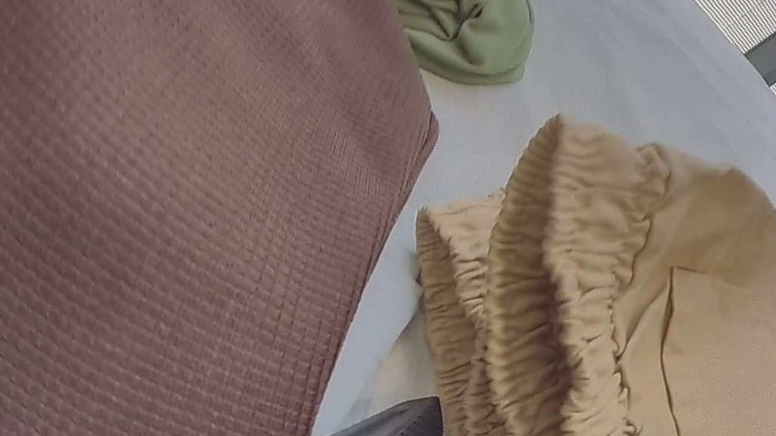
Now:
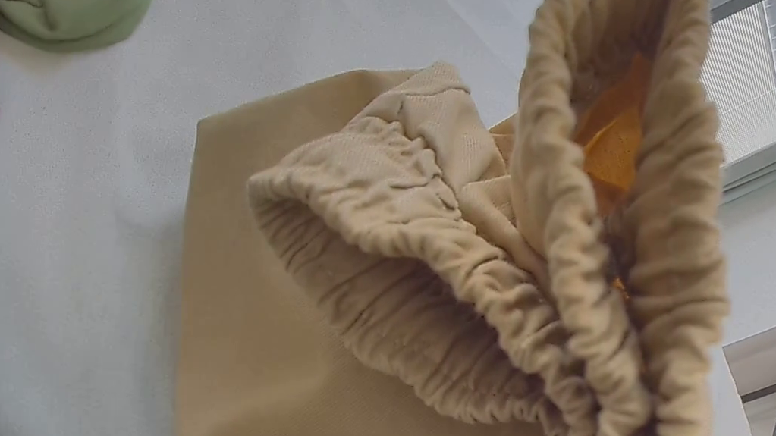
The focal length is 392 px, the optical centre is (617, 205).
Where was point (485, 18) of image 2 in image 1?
[692, 51]
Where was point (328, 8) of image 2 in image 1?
[623, 54]
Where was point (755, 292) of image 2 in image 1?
out of view
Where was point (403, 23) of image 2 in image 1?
[660, 63]
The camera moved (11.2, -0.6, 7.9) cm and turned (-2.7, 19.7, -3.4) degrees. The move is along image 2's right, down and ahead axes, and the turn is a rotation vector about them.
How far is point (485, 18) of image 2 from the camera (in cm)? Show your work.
In image 1: (692, 51)
Lens distortion: too large to triangulate
Estimated depth ≈ 49.0 cm
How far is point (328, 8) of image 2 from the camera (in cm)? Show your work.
In image 1: (623, 54)
Lens distortion: too large to triangulate
Estimated depth ≈ 22.5 cm
